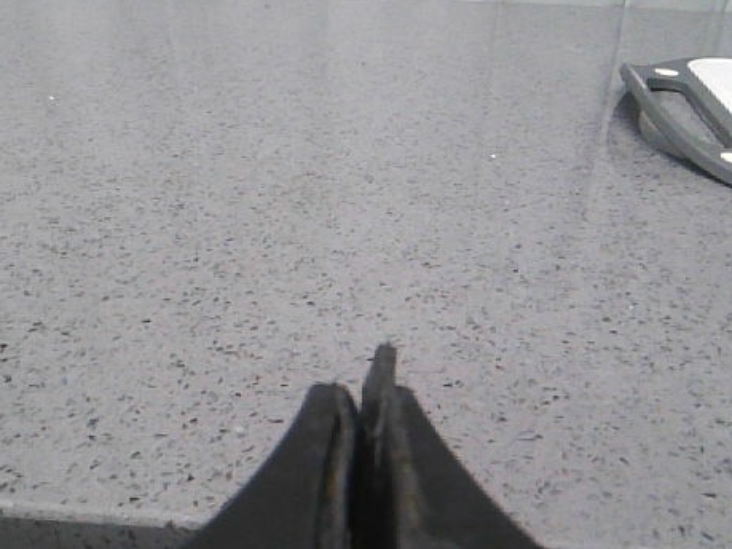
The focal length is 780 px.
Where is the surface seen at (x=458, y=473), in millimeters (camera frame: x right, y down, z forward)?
(11, 23, 93)

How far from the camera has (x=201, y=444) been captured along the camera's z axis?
20.8cm

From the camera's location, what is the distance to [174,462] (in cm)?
20.2

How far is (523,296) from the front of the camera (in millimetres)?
278

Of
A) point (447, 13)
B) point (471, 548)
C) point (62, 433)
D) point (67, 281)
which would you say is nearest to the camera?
point (471, 548)

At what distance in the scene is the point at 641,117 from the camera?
1.413 feet

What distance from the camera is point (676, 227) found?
32.9cm

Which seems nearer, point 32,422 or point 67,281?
point 32,422

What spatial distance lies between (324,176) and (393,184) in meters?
0.03

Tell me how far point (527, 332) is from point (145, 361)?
0.399ft

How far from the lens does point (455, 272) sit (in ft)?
0.96

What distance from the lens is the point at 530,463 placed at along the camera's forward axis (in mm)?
205

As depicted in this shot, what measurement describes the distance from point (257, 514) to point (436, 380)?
15.7 centimetres

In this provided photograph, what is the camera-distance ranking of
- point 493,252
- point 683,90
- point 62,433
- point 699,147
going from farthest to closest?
point 683,90 > point 699,147 > point 493,252 > point 62,433

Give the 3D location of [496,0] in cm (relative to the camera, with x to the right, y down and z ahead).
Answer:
(12.3, -25.7, 73.3)

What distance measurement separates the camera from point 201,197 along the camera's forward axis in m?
0.34

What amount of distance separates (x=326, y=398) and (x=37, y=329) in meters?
0.17

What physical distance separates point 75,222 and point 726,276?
0.25 meters

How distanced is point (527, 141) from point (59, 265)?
24.5cm

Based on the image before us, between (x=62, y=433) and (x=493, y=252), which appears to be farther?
(x=493, y=252)

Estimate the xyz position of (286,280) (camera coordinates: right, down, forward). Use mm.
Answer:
(-29, 2, 283)

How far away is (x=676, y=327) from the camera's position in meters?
0.26

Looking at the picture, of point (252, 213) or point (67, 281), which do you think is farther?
point (252, 213)
